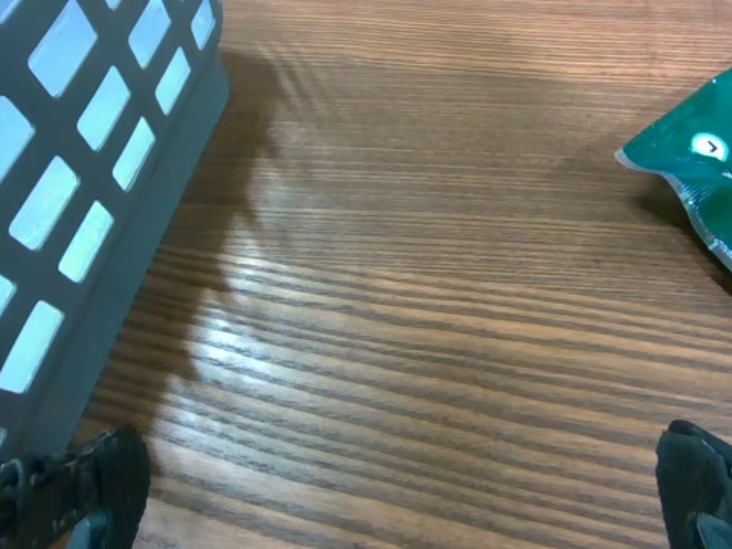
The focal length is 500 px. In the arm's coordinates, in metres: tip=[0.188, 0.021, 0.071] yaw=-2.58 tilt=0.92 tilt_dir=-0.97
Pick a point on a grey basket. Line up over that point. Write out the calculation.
Grey basket: at (73, 86)
Going straight down, the gripper lands at: (416, 482)
Gap right in the picture ≈ -0.093 m
Gap up in the picture ≈ 0.098 m
Picture right, in the arm's axes = (cos(yaw), sin(yaw)) = (cos(-2.58), sin(-2.58)) = (-0.846, -0.533)
Picture up, in the arm's axes = (-sin(yaw), cos(yaw)) = (0.533, -0.846)
Move = gap right × picture right + gap up × picture up = -0.093 × (-0.846, -0.533) + 0.098 × (0.533, -0.846) = (0.131, -0.033) m
Goal = tip + move = (0.188, 0.021) + (0.131, -0.033) = (0.319, -0.012) m
Length of the move = √(0.131² + (-0.033)²) = 0.135 m
Lined up to begin with (within 0.02 m)? 0.135 ≥ 0.02, so no
